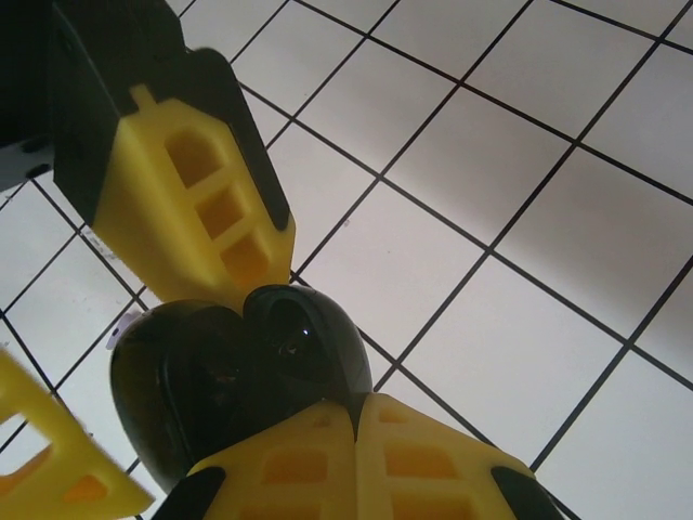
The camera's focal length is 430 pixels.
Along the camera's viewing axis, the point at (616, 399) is 9.8 in out.
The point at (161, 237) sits 3.3 in from the camera.
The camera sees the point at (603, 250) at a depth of 10.8 in.
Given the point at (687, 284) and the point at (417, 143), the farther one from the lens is the point at (417, 143).
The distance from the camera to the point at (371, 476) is 2.4 in.
